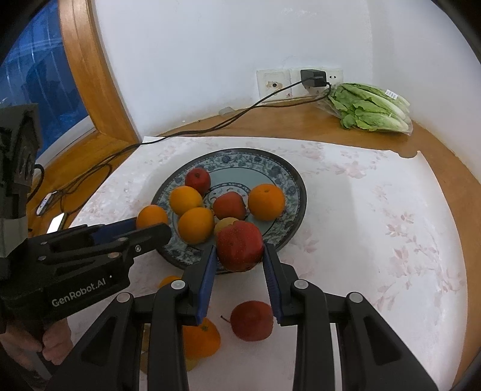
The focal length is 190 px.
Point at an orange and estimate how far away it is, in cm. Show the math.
Location: (266, 201)
Opposite edges: (266, 183), (266, 220)
Apparent span = 220 - 183 = 37 px
Physical span: about 3.4 cm
Distance = focal length * physical span / apparent span = 190 * 3.4 / 37 = 17.5 cm
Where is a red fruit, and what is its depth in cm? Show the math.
Location: (239, 242)
Opposite edges: (240, 220), (240, 271)
Apparent span = 271 - 220 = 51 px
Physical span: about 3.2 cm
Distance = focal length * physical span / apparent span = 190 * 3.2 / 51 = 11.9 cm
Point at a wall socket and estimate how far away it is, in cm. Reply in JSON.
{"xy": [271, 80], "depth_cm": 38.9}
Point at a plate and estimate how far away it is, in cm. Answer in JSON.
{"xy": [237, 170], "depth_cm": 24.1}
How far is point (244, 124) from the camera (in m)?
0.361
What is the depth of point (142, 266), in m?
0.171
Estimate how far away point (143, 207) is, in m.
0.234
